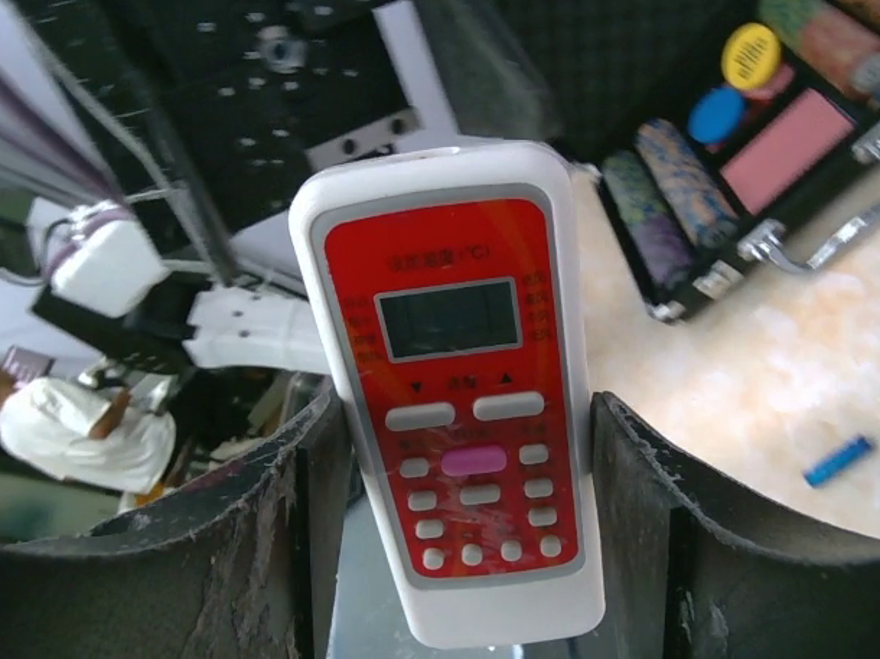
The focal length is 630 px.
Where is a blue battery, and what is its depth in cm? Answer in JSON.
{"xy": [859, 446], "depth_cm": 36.4}
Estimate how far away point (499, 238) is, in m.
0.114
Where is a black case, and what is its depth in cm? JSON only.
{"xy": [605, 35], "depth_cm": 58.5}
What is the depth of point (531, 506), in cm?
14.0
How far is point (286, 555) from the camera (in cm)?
8.8
